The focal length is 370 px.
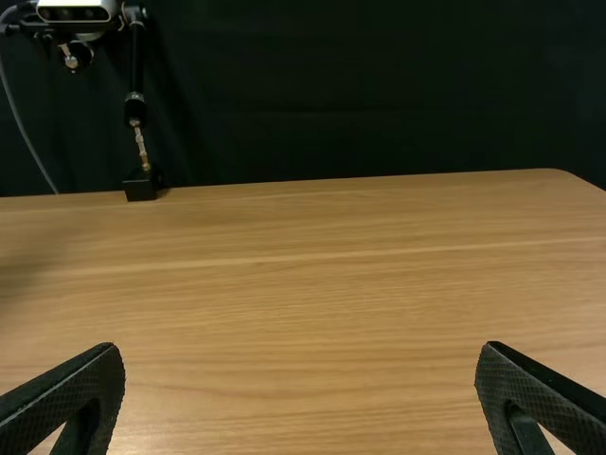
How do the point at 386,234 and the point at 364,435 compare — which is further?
the point at 386,234

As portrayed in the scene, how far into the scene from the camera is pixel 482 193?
1.827 ft

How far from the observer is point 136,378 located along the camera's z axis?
286 millimetres

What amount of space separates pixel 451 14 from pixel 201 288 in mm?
599

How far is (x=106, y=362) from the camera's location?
88mm

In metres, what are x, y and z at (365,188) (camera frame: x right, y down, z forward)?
(0.111, -0.066, 0.591)

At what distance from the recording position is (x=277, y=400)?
26.6cm

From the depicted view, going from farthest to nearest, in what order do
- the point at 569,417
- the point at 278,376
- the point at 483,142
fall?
the point at 483,142 → the point at 278,376 → the point at 569,417

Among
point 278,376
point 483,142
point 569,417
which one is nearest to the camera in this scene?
point 569,417

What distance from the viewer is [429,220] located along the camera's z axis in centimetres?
49.1

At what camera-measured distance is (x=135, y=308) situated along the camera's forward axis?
0.36 meters

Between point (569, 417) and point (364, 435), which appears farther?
point (364, 435)

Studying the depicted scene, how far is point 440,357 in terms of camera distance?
293mm

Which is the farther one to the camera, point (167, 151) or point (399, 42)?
point (167, 151)

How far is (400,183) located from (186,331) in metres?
0.42

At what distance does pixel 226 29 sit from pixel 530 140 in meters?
0.61

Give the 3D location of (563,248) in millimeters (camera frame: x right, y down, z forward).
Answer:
(310, 23, 422)

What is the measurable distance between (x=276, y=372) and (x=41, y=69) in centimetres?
66.8

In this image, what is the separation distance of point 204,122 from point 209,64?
0.10 m

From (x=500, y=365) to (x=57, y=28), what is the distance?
55.4 centimetres

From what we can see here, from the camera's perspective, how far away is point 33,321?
34.7cm

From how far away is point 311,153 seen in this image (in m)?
0.72

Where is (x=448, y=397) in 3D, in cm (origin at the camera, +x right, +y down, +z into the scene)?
(10.9, 12.1, 26.2)
